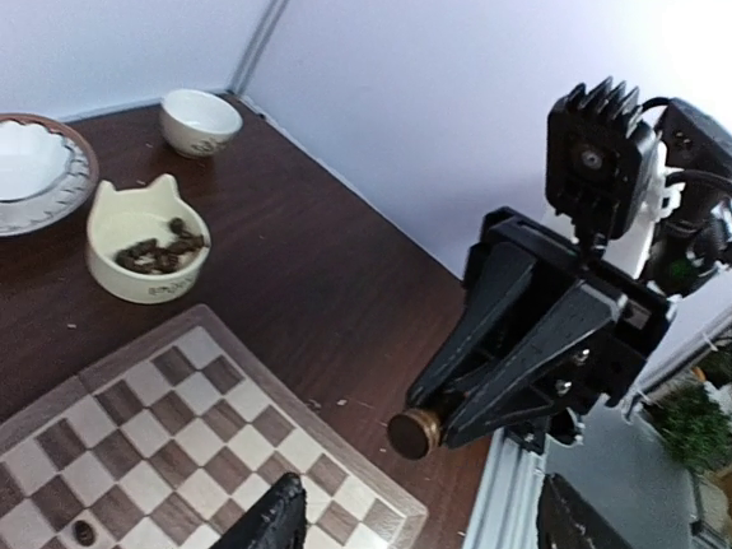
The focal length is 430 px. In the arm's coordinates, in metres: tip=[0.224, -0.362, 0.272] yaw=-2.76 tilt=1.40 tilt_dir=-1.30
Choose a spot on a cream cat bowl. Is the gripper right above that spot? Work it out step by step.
Cream cat bowl: at (125, 218)
Going straight down, the gripper lands: below the image
Offset right in the image: about -0.227 m
Offset up in the image: about 0.297 m
Image right, in the arm's axes = (cos(yaw), sin(yaw)) = (cos(-2.76), sin(-2.76)) = (-0.928, -0.372)
Image up, in the arm's axes = (-sin(yaw), cos(yaw)) = (0.372, -0.928)
Move = offset right * image right + offset up * image up = -0.227 * (-0.928, -0.372) + 0.297 * (0.372, -0.928) = (0.321, -0.191) m
New position = tip + move = (0.224, -0.362) + (0.321, -0.191) = (0.545, -0.553) m
Distance to move = sqrt(0.321^2 + (-0.191)^2) = 0.374 m
Lined up (within 0.02 m)? 0.374 >= 0.02, so no
